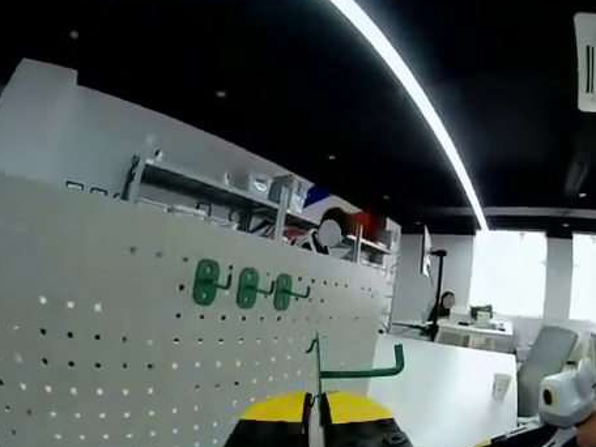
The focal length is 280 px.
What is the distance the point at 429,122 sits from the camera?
220.3 centimetres

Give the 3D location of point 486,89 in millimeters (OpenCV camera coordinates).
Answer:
(1701, -1328, 1912)

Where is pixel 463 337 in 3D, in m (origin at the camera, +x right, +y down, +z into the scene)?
(2.083, 1.378, 2.805)

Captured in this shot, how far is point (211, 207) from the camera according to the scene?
2964 mm

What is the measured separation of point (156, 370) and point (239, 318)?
10.7cm

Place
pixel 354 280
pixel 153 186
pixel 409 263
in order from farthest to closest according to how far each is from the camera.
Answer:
pixel 409 263 > pixel 153 186 > pixel 354 280

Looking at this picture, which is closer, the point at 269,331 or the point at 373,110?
the point at 269,331

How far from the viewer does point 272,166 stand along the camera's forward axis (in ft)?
11.841

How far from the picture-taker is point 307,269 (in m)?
0.356

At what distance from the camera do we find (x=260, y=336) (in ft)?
0.970

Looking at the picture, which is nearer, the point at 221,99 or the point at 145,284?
the point at 145,284

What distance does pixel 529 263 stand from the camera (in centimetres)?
398.1

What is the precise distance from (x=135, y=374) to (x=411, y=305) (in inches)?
208.71

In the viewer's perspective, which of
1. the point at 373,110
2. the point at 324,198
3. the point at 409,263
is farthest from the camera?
the point at 409,263

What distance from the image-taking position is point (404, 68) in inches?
65.51

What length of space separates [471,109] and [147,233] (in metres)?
3.022

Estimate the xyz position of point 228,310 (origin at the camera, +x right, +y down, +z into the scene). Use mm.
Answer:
(-73, 88, 269)

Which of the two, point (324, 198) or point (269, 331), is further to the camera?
point (324, 198)

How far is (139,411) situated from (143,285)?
12.3 centimetres

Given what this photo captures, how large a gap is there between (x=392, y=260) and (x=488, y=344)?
97.22 inches

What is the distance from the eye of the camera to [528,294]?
12.450 ft

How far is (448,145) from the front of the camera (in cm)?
251.1

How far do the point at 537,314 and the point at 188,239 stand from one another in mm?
5876
